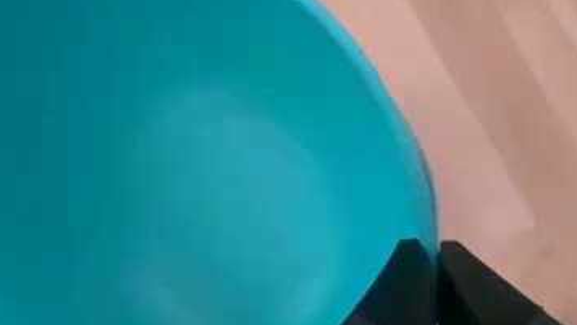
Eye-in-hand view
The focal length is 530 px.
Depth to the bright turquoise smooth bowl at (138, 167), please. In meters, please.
0.169 m or so.
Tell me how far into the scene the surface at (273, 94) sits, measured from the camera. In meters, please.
It's about 0.151 m away.
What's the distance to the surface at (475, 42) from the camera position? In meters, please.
Close to 0.336 m.
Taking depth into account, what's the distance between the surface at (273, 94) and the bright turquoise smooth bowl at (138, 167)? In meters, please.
About 0.050 m apart.
